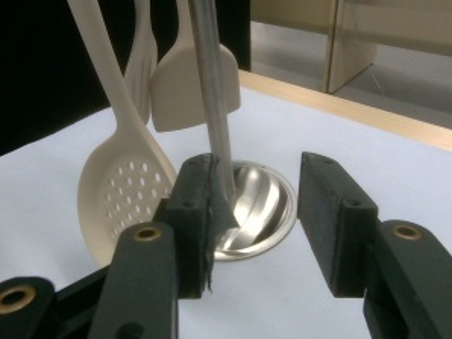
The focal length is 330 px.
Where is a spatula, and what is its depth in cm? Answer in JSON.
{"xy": [128, 176], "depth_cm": 20.7}
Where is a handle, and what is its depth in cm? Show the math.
Location: (96, 46)
Endpoints: (88, 54), (111, 46)
Apparent size = sqrt((111 - 88)^2 + (54 - 46)^2) = 24 px
Real size: about 1.2 cm
Depth = focal length * real size / apparent size = 330 * 1.2 / 24 = 16.5 cm
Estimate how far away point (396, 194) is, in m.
0.353
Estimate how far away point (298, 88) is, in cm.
60.2
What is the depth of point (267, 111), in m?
0.512
